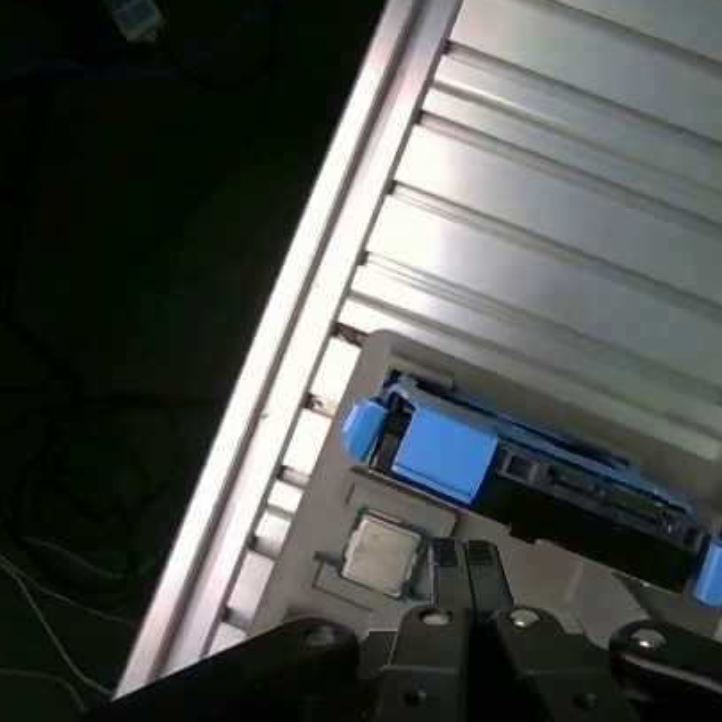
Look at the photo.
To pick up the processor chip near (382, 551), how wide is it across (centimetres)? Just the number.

3.5

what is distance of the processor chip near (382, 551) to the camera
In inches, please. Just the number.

13.6

